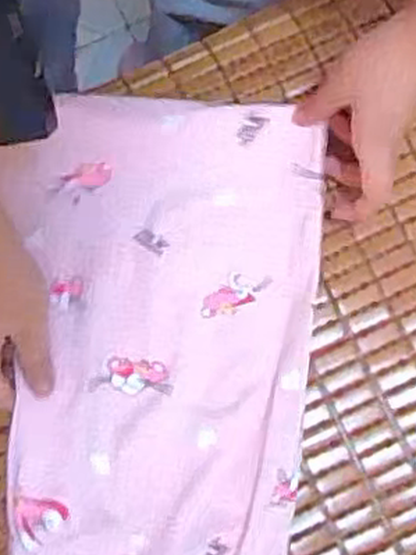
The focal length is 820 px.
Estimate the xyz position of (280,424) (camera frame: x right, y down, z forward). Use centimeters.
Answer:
(4.5, 9.2, 51.8)

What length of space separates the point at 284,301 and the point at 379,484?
0.443 ft

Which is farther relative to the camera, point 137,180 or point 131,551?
point 137,180

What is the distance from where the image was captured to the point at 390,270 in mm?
555

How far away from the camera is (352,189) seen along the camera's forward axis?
55.1 cm

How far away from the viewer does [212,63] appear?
581 millimetres

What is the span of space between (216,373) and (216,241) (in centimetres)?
8.7

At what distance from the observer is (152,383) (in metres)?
0.53

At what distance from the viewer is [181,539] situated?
0.50 meters

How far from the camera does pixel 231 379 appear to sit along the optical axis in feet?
1.74

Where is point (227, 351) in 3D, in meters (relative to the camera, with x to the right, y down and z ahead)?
(0.013, 0.048, 0.536)

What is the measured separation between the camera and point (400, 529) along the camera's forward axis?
537 millimetres

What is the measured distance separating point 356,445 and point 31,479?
0.689 ft

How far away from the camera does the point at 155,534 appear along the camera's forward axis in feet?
1.65

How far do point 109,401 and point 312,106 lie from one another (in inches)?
9.13

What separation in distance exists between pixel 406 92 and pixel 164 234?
0.18m

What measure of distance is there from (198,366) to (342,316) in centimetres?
10.4

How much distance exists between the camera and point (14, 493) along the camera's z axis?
0.49 metres

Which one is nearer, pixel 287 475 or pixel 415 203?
pixel 287 475

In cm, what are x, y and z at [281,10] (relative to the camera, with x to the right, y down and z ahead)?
(5.4, -19.4, 58.7)
